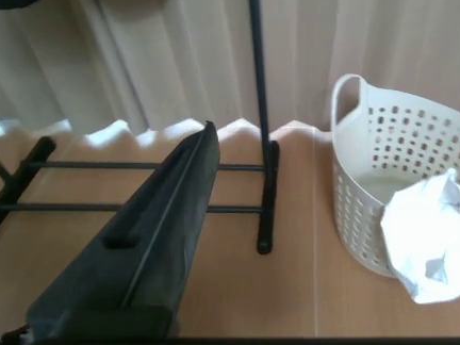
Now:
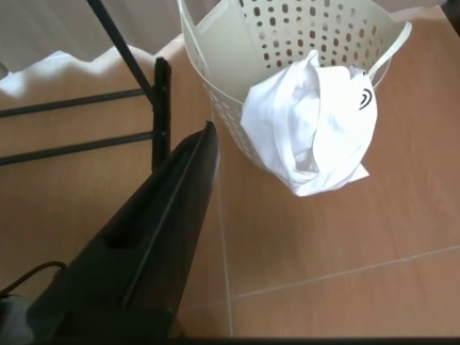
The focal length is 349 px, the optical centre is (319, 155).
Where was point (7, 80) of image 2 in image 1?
[145, 135]
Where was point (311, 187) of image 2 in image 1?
[432, 297]
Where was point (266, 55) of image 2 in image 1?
[375, 157]
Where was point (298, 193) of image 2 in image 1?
[417, 300]
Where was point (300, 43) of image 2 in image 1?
[410, 151]
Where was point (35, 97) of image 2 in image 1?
[163, 155]
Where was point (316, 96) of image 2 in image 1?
[455, 210]
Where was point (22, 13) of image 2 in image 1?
[179, 88]
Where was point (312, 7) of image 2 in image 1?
[431, 125]
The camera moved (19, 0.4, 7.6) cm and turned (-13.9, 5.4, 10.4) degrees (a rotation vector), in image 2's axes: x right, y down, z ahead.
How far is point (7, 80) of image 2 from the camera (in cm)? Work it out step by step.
Same point in image 1: (145, 135)
Lens distortion: too large to triangulate
Depth by eye ≈ 103.5 cm
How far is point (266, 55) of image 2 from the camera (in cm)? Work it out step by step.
Same point in image 1: (375, 157)
Lens distortion: small
Without the rotation = (375, 157) rotated by (13.9, -5.4, -10.4) degrees = (335, 64)
Shift in x = 335 - 266 = 69 px
Pixels from centre = 335 - 319 = 16 px
Depth = (focal length · move right - pixels from centre · move ahead) / shift = (349 · 19 - 16 · 7.6) / 69 = (6631 - 121.6) / 69 = 6509.4 / 69 = 94.3 cm
